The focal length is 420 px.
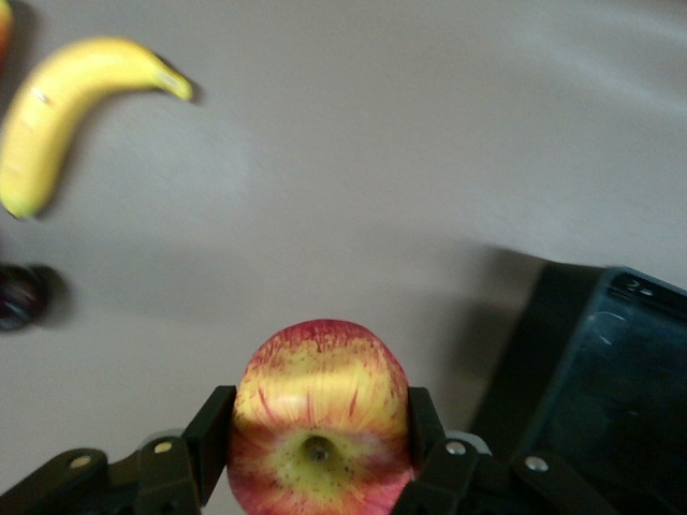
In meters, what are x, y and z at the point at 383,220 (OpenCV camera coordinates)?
(0.034, -0.038, 0.382)

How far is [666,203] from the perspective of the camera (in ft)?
1.258

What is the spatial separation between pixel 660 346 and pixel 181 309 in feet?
1.522

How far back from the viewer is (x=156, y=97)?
14.37 inches

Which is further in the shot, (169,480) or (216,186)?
(216,186)

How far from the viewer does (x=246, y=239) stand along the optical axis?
15.10 inches

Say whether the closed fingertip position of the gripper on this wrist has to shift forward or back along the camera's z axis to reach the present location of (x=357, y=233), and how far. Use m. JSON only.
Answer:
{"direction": "forward", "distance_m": 0.219}

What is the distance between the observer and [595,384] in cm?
40.7

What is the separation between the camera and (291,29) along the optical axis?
35.8cm

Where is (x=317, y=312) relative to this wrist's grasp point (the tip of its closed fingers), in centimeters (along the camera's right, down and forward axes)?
(-1.8, -1.4, 23.0)

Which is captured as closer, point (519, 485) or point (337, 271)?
point (519, 485)

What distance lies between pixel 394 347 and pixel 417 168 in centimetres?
16.9

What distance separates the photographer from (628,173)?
0.379 metres

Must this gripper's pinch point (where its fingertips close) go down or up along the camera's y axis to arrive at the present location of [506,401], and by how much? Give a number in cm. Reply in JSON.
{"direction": "down", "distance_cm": 6.0}

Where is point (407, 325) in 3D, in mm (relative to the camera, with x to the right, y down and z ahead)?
(58, 61, 397)

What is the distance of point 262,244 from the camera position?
0.384 m

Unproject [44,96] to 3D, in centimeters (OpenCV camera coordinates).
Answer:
(-24.0, -13.2, 32.8)

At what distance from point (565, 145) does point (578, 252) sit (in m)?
0.100

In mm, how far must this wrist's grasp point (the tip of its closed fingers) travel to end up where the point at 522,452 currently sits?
223

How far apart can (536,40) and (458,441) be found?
372 mm

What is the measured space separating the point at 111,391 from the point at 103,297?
3.68 inches

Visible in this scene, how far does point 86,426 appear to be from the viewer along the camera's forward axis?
408mm

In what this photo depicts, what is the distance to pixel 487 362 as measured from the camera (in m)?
0.404

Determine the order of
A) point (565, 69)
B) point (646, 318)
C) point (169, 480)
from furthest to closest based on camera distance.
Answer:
point (646, 318)
point (565, 69)
point (169, 480)

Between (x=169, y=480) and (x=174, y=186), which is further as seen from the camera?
(x=174, y=186)

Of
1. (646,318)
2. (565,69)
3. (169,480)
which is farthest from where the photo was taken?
(646,318)

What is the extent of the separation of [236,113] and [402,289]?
0.218m
